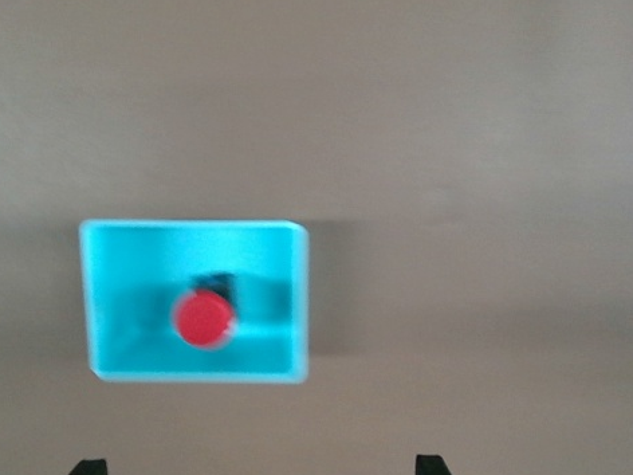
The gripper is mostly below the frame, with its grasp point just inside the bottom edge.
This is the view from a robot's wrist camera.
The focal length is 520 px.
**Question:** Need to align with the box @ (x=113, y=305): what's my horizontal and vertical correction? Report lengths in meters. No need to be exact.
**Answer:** Left: 0.12 m, up: 0.02 m

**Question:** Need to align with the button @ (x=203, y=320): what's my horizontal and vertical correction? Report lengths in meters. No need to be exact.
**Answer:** Left: 0.05 m, up: 0.02 m

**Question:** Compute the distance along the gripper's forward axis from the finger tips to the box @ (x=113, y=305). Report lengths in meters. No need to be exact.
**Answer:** 0.21 m

